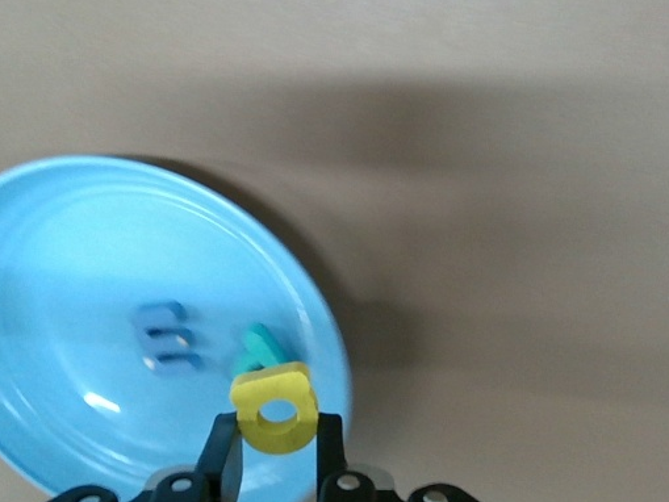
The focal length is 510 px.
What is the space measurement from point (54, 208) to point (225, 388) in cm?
11.4

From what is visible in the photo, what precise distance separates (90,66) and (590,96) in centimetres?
19.2

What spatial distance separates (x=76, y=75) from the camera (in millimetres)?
202

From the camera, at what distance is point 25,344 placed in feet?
0.810

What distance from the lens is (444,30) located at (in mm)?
182

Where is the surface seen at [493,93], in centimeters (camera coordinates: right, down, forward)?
(5.8, -5.7, 18.8)

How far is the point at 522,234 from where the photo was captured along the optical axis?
20.6cm

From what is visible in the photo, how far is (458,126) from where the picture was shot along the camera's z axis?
194 millimetres

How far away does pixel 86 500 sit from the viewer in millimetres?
105

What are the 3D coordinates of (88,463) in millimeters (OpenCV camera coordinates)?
(-132, 114, 266)

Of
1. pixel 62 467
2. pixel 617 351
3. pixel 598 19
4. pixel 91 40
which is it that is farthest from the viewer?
pixel 62 467

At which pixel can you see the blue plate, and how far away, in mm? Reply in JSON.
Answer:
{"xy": [29, 271], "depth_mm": 232}

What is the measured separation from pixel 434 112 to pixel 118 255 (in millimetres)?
149

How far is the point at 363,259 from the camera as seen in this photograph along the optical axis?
218mm

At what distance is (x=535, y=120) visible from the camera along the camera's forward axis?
0.190m

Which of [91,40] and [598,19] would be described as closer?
[598,19]

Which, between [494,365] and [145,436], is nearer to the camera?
[494,365]

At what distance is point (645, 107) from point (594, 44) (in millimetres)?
29
